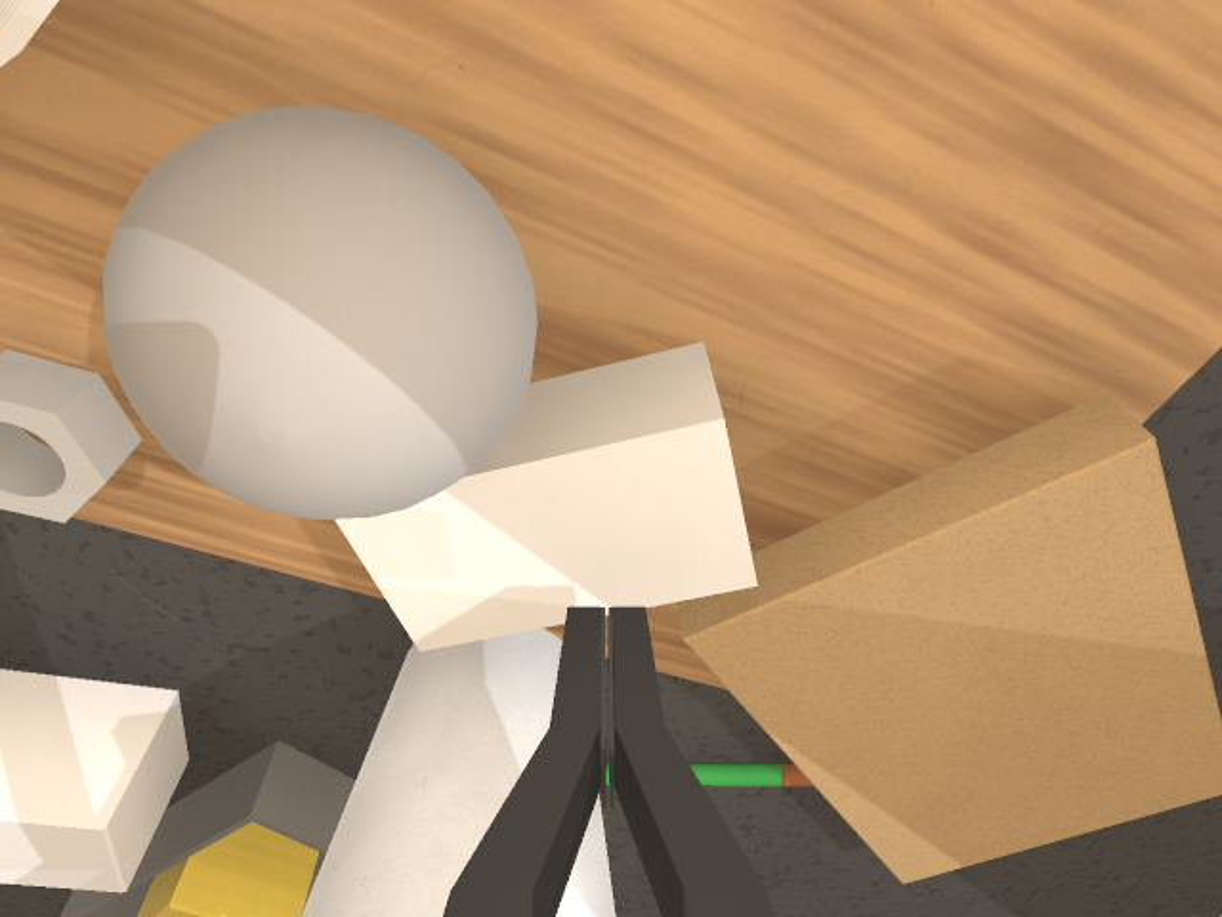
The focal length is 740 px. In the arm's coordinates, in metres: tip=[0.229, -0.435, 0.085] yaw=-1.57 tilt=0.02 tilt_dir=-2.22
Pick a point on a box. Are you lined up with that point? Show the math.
Box: at (984, 650)
Where the gripper would land: (605, 573)
Error right in the image ≈ 0.104 m
Error up in the image ≈ -0.043 m
Image right, in the arm's axes = (cos(yaw), sin(yaw)) = (cos(-1.57), sin(-1.57)) = (0.001, -1.000)
Image up, in the arm's axes = (-sin(yaw), cos(yaw)) = (1.000, 0.001)
Move = error right × image right + error up × image up = 0.104 × (0.001, -1.000) + (-0.043) × (1.000, 0.001) = (-0.043, -0.104) m
Goal = tip + move = (0.229, -0.435) + (-0.043, -0.104) = (0.186, -0.539) m
Length of the move = √((-0.043)² + (-0.104)²) = 0.113 m
Lined up (within 0.02 m)? 0.113 ≥ 0.02, so no
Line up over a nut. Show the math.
Nut: at (67, 425)
Where the gripper would land: (605, 573)
Error right in the image ≈ -0.114 m
Error up in the image ≈ 0.031 m
Image right, in the arm's axes = (cos(yaw), sin(yaw)) = (cos(-1.57), sin(-1.57)) = (0.001, -1.000)
Image up, in the arm's axes = (-sin(yaw), cos(yaw)) = (1.000, 0.001)
Move = error right × image right + error up × image up = -0.114 × (0.001, -1.000) + 0.031 × (1.000, 0.001) = (0.031, 0.114) m
Goal = tip + move = (0.229, -0.435) + (0.031, 0.114) = (0.260, -0.321) m
Length of the move = √(0.031² + 0.114²) = 0.118 m
Lined up before the move (within 0.02 m)? 0.118 ≥ 0.02, so no
